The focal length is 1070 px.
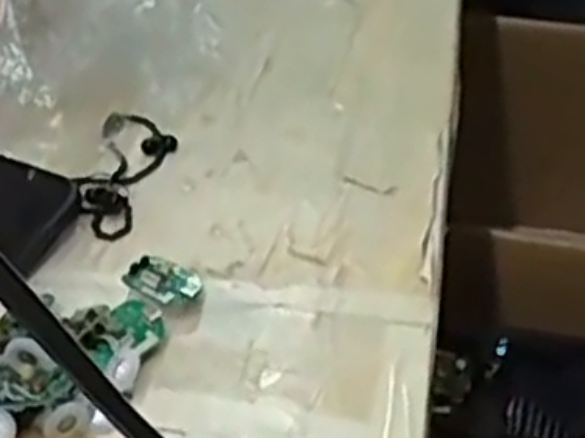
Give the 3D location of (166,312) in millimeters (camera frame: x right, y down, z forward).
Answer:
(-58, 43, 487)

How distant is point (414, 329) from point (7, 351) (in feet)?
0.594

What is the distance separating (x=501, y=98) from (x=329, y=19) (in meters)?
0.520

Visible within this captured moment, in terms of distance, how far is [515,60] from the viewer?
113.8cm

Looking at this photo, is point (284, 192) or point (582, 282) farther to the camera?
point (582, 282)

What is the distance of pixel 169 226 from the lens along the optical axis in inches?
21.31

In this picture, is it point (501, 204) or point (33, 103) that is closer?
point (33, 103)

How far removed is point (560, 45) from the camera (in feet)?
3.625

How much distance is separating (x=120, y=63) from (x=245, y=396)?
0.234m

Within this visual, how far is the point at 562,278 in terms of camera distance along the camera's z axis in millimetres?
849

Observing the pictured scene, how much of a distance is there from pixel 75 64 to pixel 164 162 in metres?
0.075

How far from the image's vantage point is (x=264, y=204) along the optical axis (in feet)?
1.795

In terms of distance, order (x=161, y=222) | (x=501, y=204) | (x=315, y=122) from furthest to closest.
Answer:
(x=501, y=204) > (x=315, y=122) > (x=161, y=222)

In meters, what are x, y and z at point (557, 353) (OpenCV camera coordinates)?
(0.184, 0.094, 0.756)

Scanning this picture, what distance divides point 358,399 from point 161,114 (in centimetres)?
22.5

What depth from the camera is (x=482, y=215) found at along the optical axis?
1.271m

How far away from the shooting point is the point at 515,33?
1.113 metres

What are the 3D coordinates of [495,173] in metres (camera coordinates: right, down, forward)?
(0.230, -0.051, 1.236)

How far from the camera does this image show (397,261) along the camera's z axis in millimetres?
521

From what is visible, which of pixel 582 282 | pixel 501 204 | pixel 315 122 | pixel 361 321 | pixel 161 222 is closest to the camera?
pixel 361 321

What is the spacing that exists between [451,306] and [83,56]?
39.1 centimetres

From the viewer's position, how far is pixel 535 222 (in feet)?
4.143

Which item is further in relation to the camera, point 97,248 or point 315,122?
point 315,122
